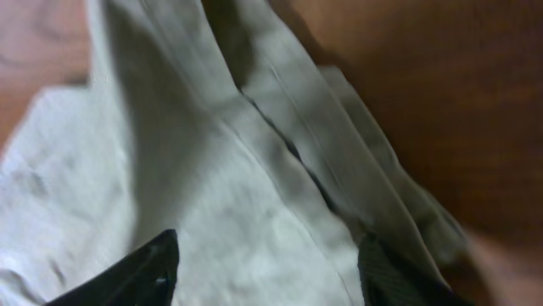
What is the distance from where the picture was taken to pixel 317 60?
131 millimetres

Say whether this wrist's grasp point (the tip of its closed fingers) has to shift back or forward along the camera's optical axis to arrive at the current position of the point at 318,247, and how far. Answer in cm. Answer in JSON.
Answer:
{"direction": "forward", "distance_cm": 3.9}

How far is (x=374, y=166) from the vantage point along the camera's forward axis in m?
0.114

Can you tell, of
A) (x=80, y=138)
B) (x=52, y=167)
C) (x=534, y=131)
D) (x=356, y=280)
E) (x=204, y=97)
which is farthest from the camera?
(x=52, y=167)

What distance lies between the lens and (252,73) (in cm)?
14.0

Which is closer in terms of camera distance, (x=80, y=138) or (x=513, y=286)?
(x=513, y=286)

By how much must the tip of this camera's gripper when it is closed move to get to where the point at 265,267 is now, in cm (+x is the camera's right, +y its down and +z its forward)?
(-0.1, 2.8, 5.6)

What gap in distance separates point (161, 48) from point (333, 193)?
130 mm

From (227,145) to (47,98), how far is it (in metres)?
0.206

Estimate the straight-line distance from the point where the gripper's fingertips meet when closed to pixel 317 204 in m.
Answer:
0.043

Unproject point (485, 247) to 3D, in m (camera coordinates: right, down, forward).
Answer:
(0.083, 0.037, 0.104)

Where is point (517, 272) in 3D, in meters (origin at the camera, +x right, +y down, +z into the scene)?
(0.091, 0.044, 0.100)

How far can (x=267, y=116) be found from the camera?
0.138 m

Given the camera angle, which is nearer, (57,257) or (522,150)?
(522,150)

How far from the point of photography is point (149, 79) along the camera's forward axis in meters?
0.173

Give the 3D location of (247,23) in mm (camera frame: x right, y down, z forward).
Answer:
(-11, -65, 138)

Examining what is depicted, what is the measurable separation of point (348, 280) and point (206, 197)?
3.51 inches

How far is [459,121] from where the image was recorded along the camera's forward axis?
106mm

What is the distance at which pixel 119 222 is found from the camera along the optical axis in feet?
0.680

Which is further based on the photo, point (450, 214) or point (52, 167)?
point (52, 167)

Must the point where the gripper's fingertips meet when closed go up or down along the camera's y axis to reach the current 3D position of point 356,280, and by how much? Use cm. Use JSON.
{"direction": "down", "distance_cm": 2.5}

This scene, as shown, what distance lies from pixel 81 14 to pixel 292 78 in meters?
0.204

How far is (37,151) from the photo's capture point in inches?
10.44

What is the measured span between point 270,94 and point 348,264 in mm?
89

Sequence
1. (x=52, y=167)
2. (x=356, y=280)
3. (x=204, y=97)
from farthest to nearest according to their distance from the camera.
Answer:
(x=52, y=167) > (x=204, y=97) > (x=356, y=280)

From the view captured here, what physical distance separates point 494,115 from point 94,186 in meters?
0.262

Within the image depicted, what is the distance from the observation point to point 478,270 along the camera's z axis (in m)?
0.105
